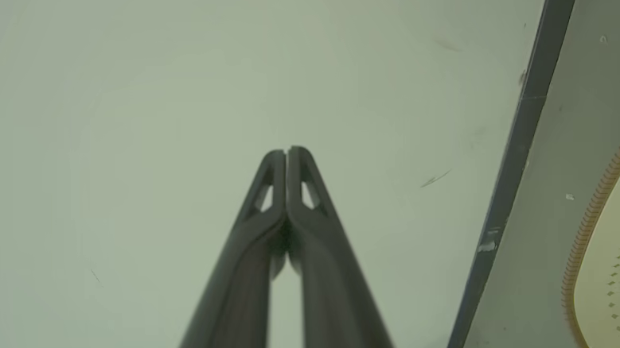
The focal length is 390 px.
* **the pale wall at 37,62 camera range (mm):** 455
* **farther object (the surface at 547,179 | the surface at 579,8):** surface at 547,179
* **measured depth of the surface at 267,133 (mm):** 594
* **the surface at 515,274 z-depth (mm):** 809
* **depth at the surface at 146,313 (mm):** 792
